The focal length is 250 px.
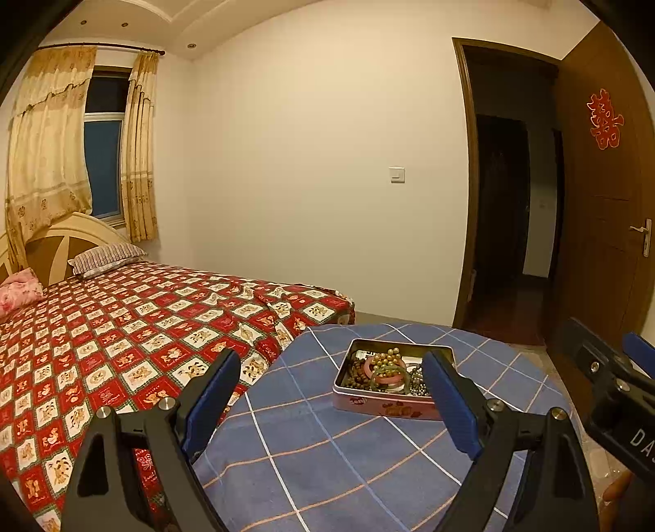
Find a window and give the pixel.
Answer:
[105, 147]

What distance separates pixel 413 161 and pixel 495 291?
2021mm

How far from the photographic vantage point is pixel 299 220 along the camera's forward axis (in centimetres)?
173.3

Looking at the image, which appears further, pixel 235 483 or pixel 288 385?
pixel 288 385

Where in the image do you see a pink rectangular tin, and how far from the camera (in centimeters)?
(391, 405), 33.4 centimeters

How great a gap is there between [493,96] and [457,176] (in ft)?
7.151

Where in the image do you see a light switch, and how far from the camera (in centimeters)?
[397, 174], 139.5 centimeters

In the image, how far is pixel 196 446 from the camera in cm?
6.2

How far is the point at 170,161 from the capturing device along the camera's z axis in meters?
1.834

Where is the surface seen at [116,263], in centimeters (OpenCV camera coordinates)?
(-147.0, -12.6, 126.5)

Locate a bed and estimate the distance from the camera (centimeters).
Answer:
[135,327], 58.9 centimeters

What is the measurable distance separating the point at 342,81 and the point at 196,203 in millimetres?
1663

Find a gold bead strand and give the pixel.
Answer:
(387, 359)

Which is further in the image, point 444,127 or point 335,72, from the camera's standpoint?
point 335,72

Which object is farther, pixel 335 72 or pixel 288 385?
pixel 335 72

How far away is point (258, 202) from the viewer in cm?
181.4

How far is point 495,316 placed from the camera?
188.3 cm

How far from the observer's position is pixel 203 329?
57.8 cm

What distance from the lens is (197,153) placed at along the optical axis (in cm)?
189.9

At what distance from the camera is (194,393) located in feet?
0.251

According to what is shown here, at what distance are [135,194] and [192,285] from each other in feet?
4.690

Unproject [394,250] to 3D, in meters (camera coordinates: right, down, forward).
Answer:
(0.408, -0.198, 1.543)

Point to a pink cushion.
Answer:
(19, 293)
